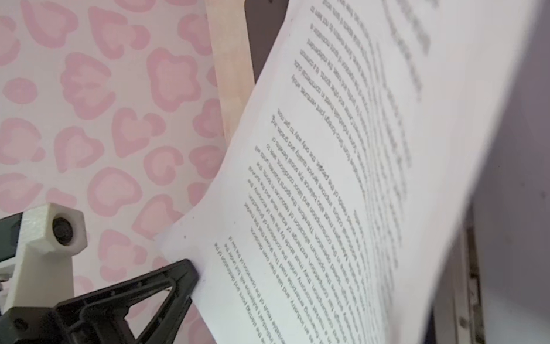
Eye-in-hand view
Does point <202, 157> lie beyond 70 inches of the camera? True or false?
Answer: false
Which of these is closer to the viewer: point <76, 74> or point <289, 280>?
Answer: point <289, 280>
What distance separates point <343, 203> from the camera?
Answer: about 6.2 inches
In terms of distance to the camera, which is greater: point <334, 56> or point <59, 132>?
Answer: point <59, 132>
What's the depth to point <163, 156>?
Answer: about 26.5 inches
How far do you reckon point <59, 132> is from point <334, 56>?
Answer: about 22.7 inches
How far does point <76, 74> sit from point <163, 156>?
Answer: about 6.2 inches
